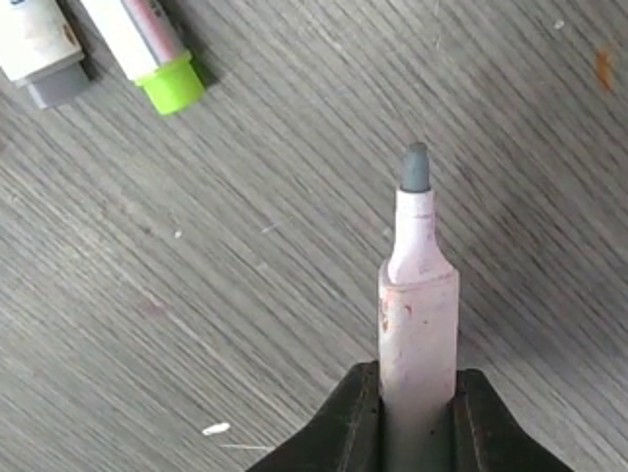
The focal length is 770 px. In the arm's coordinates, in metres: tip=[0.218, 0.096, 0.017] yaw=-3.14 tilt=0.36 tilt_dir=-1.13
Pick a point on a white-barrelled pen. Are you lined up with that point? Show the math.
White-barrelled pen: pixel (420, 283)
Where the gripper would land: (417, 383)
Gap right in the image ~ 0.004 m
Gap up in the image ~ 0.033 m
Image right, in the arm's axes = (cos(yaw), sin(yaw)) = (cos(-3.14), sin(-3.14)) = (-1.000, -0.002)
Image up, in the arm's axes = (-sin(yaw), cos(yaw)) = (0.002, -1.000)
Move = gap right * image right + gap up * image up = 0.004 * (-1.000, -0.002) + 0.033 * (0.002, -1.000) = (-0.004, -0.033) m
New position = tip + move = (0.218, 0.096) + (-0.004, -0.033) = (0.214, 0.063) m
Distance to move = sqrt((-0.004)**2 + (-0.033)**2) = 0.033 m
Lined up (within 0.02 m)? 0.033 >= 0.02, so no
